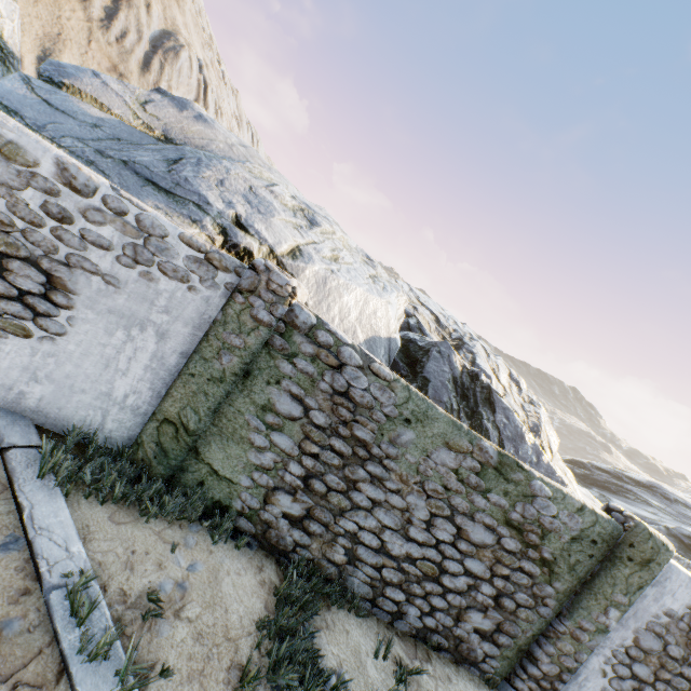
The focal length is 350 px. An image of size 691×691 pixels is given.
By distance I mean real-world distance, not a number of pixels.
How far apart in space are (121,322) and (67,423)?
1.48m

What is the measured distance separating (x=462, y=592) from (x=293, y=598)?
2.47 meters

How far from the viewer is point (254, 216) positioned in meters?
5.93

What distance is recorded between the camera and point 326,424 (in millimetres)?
4527

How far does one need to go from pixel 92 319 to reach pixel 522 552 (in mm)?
6386

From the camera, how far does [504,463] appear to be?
15.4 ft

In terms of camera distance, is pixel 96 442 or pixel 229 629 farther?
pixel 96 442

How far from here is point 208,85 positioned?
30.5 metres

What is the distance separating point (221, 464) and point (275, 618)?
1813mm

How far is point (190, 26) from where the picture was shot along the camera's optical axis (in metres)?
33.1

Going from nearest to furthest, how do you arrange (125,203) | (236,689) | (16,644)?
(16,644) < (236,689) < (125,203)

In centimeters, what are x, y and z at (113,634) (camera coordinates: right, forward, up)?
(-175, 262, -219)

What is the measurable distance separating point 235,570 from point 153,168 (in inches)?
240

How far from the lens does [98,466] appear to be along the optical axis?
3.91 m

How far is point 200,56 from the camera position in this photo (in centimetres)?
3228

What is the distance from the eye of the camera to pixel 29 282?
12.5ft

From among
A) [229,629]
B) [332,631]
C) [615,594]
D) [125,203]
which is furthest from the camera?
[615,594]

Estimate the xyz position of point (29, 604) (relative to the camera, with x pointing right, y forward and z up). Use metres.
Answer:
(-2.47, 2.71, -2.03)

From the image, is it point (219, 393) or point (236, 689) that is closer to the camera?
point (236, 689)

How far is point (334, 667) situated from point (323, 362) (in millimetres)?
3404

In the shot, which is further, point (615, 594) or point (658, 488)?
point (658, 488)

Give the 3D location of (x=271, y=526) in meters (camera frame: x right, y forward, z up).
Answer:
(-1.00, 4.66, -2.44)

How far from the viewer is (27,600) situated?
2715 millimetres
